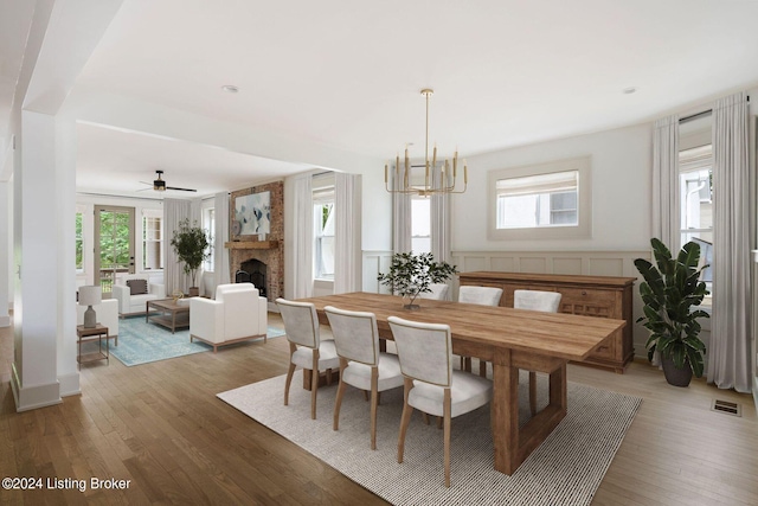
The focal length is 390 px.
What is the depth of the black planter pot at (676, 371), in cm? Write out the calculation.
Opposite edges: (663, 372), (692, 372)
True span ≈ 27.2 cm
Span in pixels = 692 − 663 = 29 px
Distance from the camera = focal length × true span / span in pixels = 390 × 27.2 / 29 = 365.8 cm
